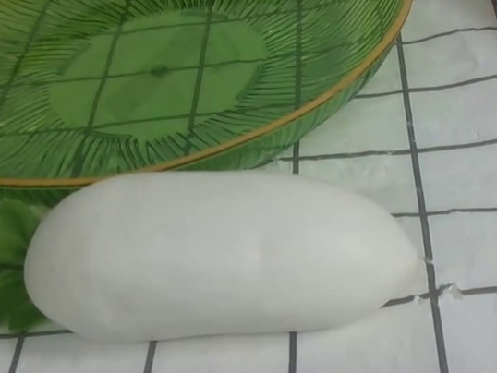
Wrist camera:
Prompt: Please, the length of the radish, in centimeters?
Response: 12.4 centimeters.

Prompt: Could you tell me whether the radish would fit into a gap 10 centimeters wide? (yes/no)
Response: Yes.

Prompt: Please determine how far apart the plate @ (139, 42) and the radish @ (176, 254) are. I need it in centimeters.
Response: 20.7 centimeters.

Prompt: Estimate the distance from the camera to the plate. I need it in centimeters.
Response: 42.9 centimeters.

